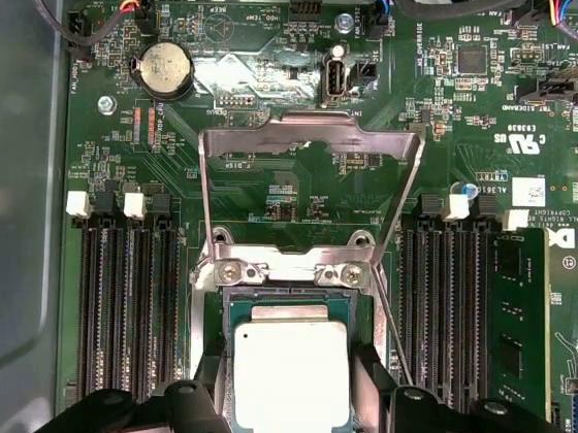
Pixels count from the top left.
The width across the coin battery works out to 2.3 centimeters.
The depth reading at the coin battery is 15.9 centimeters.
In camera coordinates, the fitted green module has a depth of 13.8 centimeters.
